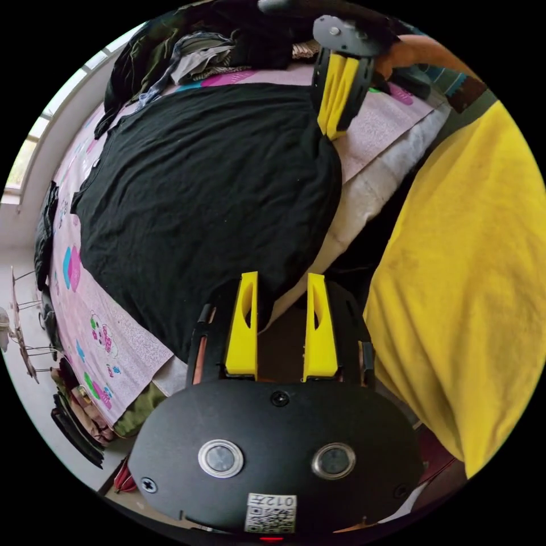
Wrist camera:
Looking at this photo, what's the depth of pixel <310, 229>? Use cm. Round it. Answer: 23 cm
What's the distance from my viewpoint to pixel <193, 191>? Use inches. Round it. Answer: 9 in
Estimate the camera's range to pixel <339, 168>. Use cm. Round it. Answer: 22 cm
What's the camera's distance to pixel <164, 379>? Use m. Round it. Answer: 0.27 m
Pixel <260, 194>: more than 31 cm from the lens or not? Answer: No
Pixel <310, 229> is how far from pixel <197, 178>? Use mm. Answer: 221 mm
